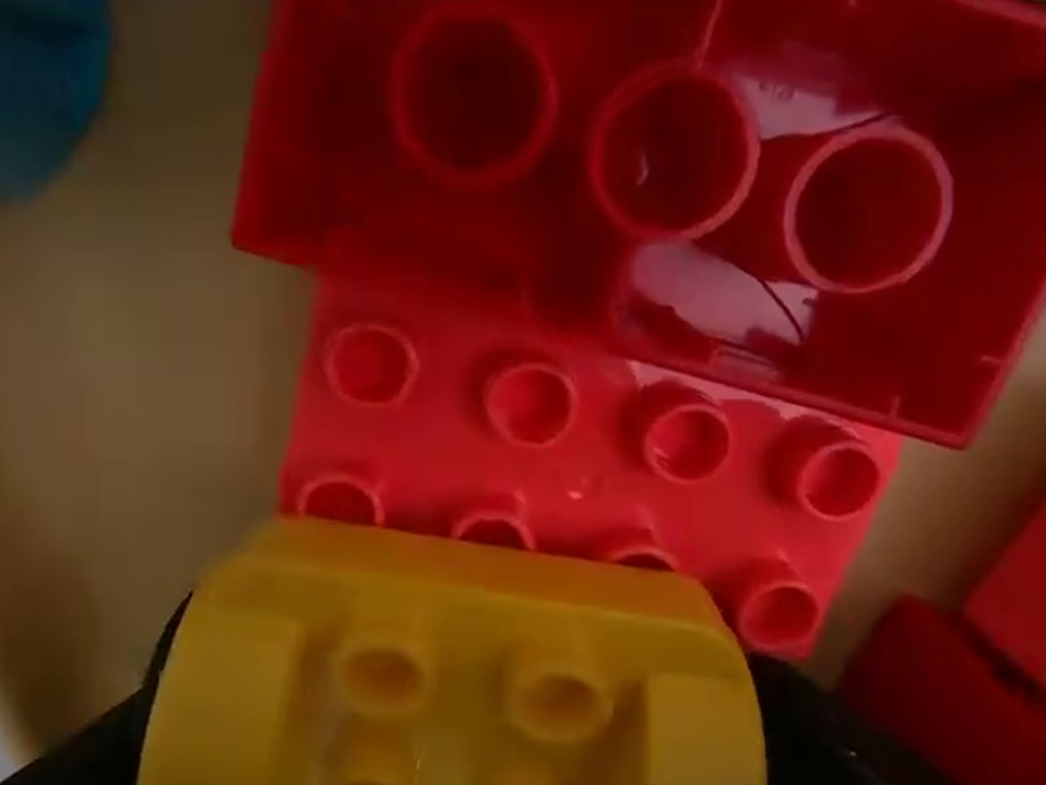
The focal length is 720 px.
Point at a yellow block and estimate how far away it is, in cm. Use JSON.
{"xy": [457, 591], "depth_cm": 6.6}
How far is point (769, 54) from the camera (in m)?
0.06
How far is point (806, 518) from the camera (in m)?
0.08
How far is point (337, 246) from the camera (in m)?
0.07
